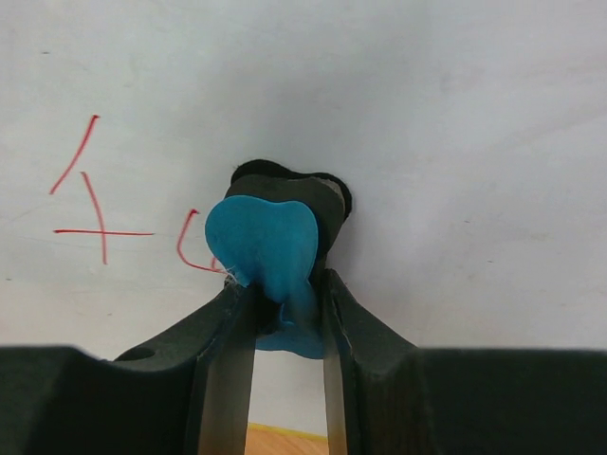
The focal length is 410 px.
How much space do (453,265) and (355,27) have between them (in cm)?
8.7

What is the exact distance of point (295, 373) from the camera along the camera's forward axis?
20.1cm

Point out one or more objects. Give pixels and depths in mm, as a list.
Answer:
- blue eraser (262, 242): 113 mm

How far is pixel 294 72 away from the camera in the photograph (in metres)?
0.112

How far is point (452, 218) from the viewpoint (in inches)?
5.27

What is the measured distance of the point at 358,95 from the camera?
11.3 centimetres

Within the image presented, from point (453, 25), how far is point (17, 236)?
0.174m

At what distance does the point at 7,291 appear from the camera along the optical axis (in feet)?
0.616

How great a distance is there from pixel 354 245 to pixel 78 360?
0.381 ft

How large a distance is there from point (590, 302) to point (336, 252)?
0.315ft

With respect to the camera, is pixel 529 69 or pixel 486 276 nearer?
pixel 529 69

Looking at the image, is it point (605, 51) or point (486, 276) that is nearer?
point (605, 51)

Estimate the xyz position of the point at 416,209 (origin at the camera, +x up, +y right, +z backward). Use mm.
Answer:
(6, 37, -133)

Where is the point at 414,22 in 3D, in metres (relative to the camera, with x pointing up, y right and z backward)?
(0.051, 0.028, -0.101)

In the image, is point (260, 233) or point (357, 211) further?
point (357, 211)

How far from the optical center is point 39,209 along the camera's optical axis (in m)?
0.153

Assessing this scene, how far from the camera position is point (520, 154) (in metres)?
0.118

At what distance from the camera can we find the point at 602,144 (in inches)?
4.48
